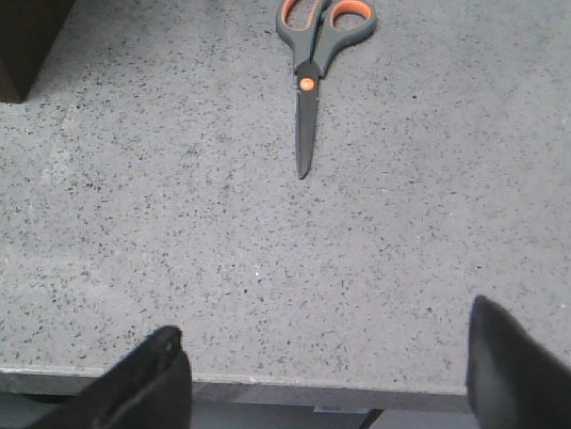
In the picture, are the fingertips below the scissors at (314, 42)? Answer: yes
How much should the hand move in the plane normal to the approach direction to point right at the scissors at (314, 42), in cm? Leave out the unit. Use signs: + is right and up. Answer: (-1.1, 5.4)
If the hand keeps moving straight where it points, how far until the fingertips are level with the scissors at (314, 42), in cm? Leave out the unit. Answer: 32.8
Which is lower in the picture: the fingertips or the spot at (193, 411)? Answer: the spot at (193, 411)
